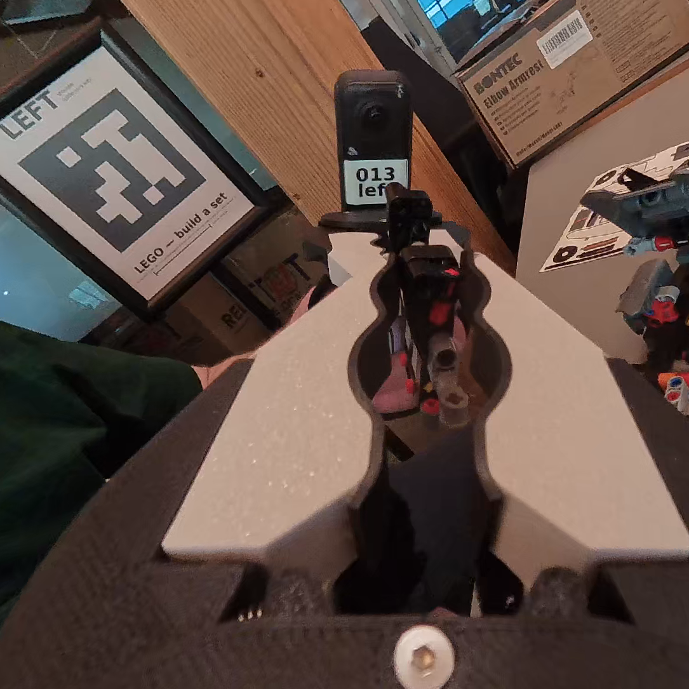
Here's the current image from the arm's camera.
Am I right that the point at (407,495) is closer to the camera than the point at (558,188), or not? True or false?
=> true
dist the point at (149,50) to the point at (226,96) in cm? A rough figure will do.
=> ~259 centimeters
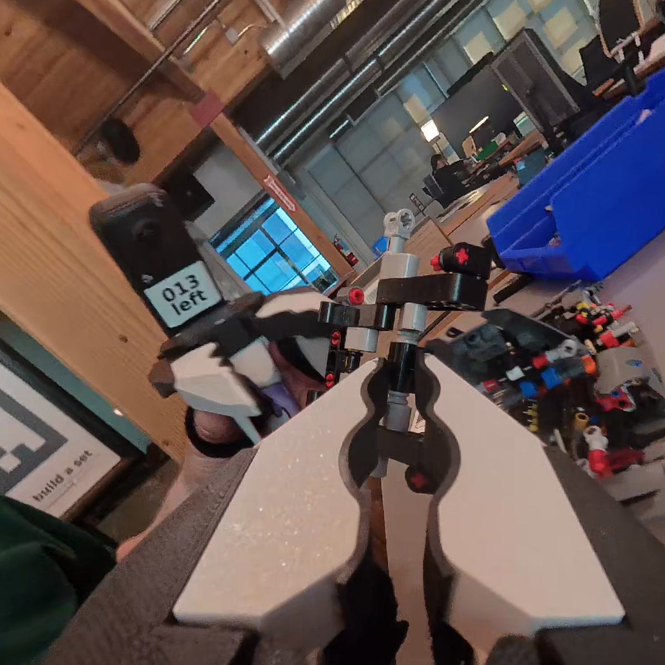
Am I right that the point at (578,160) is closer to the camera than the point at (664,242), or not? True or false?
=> false
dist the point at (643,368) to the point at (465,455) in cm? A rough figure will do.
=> ~20 centimeters
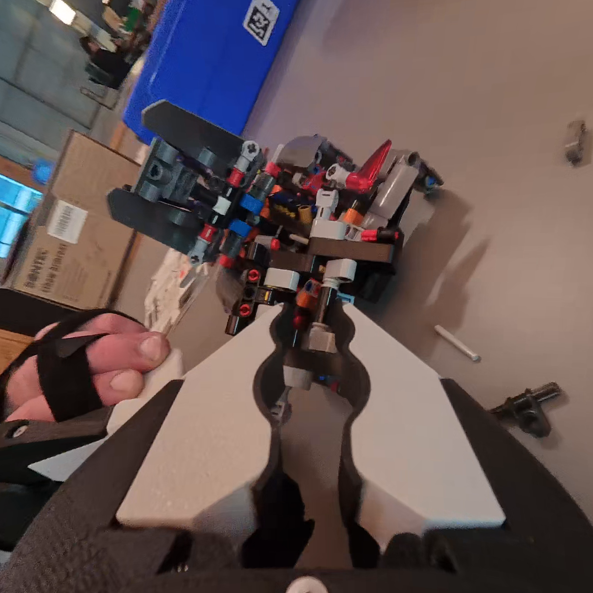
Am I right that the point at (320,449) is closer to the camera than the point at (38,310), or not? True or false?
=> true
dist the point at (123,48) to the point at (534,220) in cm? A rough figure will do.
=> ~652 centimeters
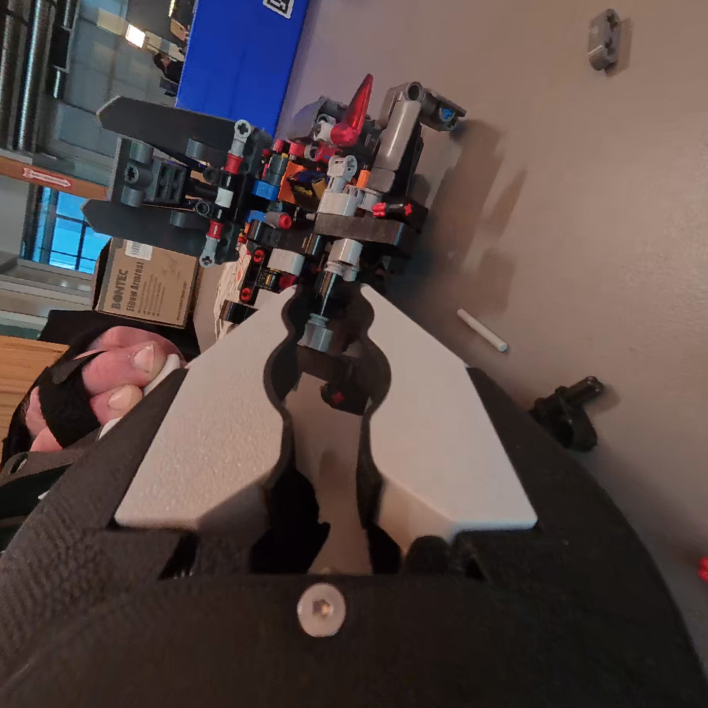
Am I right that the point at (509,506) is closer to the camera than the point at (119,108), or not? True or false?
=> true
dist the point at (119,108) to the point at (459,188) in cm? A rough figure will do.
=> ~14 centimeters
